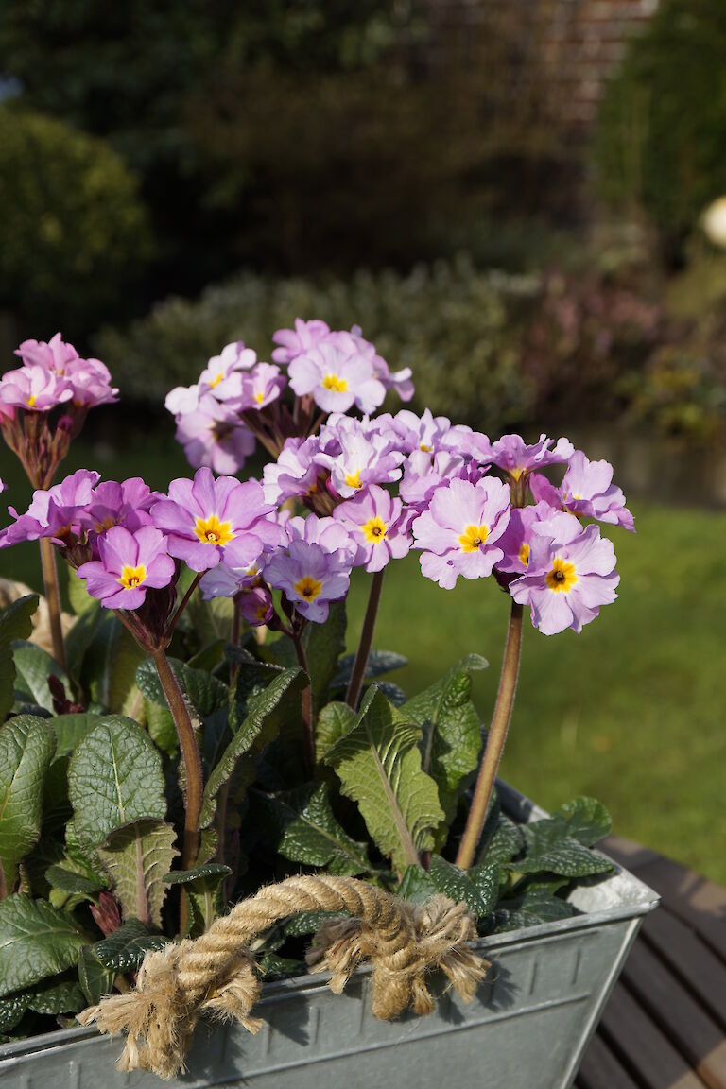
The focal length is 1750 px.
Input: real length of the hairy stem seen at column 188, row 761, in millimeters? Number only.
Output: 84
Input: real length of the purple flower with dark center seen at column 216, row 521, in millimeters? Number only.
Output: 38
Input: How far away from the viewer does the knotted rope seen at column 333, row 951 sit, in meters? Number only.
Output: 0.509
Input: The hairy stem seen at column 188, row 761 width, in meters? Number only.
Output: 0.005
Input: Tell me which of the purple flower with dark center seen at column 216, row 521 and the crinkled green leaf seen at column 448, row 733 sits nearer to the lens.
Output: purple flower with dark center
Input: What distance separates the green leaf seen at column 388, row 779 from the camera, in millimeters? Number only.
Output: 576
